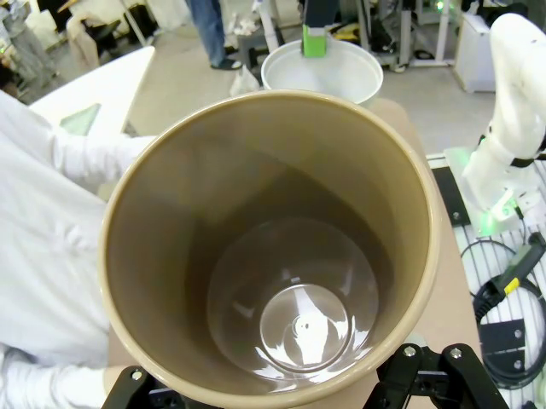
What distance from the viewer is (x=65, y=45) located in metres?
3.488

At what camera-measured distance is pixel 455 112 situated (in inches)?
67.23

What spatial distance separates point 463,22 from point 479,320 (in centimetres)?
193.4

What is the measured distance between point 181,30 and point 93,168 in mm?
3007

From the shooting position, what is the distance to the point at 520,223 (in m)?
0.525

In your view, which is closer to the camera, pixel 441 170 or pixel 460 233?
pixel 460 233

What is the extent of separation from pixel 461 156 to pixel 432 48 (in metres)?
1.976

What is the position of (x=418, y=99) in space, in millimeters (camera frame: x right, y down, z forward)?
(966, -729, 1818)

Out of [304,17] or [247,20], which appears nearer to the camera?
[304,17]

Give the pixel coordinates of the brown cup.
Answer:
[273, 247]

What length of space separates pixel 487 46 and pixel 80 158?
2.131 metres

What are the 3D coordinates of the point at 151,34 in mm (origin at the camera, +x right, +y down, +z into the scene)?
(-1317, -1895, 2818)

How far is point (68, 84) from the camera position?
102.1cm

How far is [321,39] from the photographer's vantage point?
0.917 ft

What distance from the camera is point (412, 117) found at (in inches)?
68.96

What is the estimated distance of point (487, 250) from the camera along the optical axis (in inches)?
21.49

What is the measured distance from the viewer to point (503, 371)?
1.334ft

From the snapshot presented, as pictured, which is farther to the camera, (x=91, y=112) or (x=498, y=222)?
(x=91, y=112)
